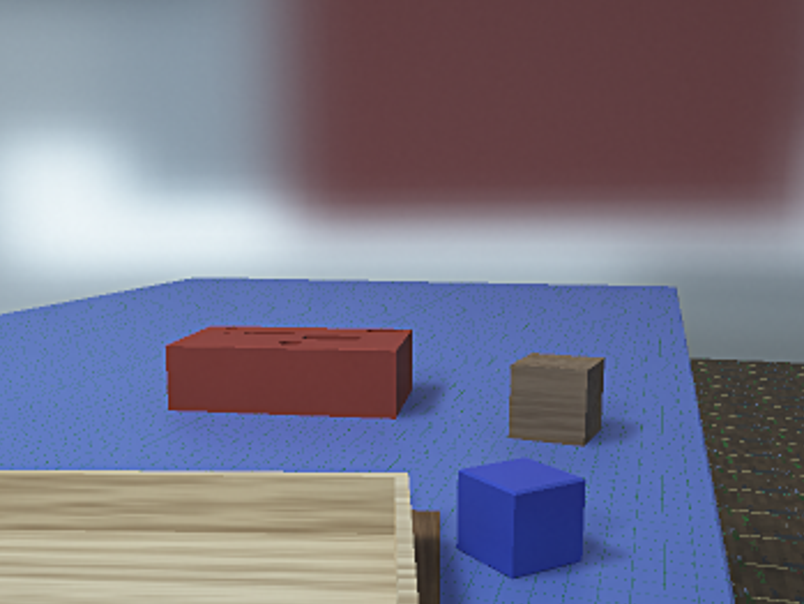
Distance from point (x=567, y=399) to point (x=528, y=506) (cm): 21.0
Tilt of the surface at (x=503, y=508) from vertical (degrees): 0
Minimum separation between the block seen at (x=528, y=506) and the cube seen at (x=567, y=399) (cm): 16.2
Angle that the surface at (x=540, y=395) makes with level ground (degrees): 90
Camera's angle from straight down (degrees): 83
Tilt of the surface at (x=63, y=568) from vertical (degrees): 90
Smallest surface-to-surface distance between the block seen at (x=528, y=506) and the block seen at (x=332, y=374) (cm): 22.6
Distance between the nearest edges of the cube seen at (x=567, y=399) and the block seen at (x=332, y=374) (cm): 8.4
